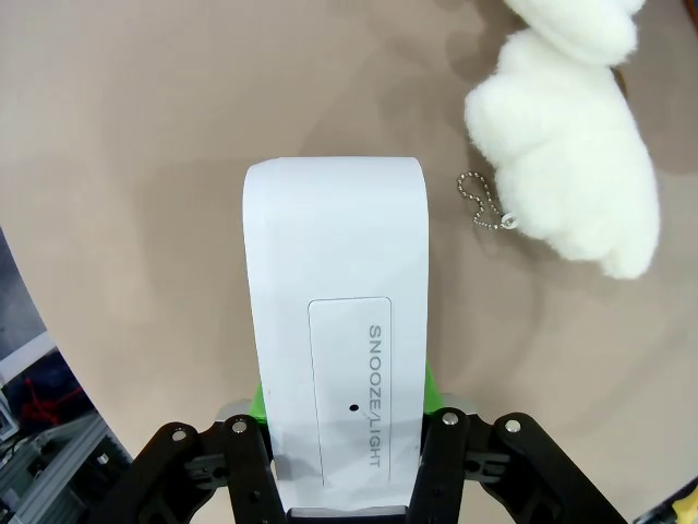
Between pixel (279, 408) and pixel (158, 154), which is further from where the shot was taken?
Pixel (158, 154) is further away.
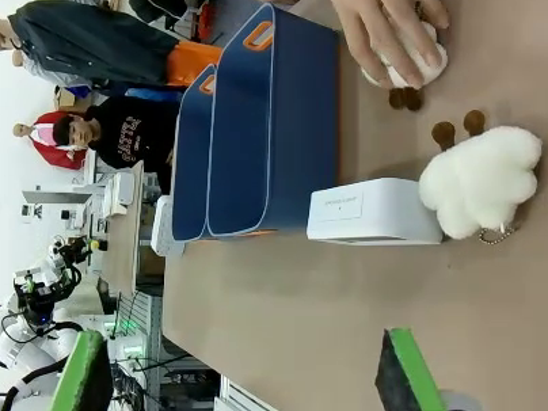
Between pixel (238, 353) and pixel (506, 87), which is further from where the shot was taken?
Pixel (238, 353) is further away.
